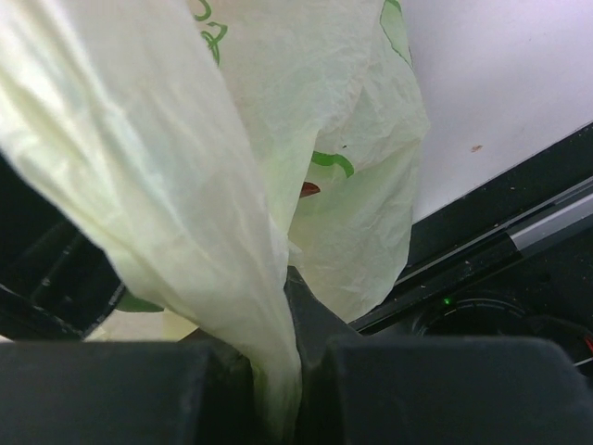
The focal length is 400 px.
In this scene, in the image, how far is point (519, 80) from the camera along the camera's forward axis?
193 mm

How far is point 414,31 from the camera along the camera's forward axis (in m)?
0.195

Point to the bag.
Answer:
(172, 167)

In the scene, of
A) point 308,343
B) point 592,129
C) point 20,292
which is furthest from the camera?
point 592,129

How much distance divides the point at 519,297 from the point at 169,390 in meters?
0.225

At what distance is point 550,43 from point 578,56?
0.014m

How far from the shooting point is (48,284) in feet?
0.348

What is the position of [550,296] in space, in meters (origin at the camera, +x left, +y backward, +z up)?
(-0.134, -0.215, -0.039)

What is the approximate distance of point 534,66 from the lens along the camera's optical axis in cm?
19.0

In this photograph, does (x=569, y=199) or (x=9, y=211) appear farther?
(x=569, y=199)

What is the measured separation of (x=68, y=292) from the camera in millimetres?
111

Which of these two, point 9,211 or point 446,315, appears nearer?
point 9,211

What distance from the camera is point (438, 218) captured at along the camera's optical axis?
224 mm

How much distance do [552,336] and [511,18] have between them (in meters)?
0.164

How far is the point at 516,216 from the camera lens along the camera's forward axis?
218 mm

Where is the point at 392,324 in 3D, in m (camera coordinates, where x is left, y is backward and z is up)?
(-0.056, -0.238, -0.060)

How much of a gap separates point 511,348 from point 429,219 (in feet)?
0.655

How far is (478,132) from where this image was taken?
20.4 centimetres
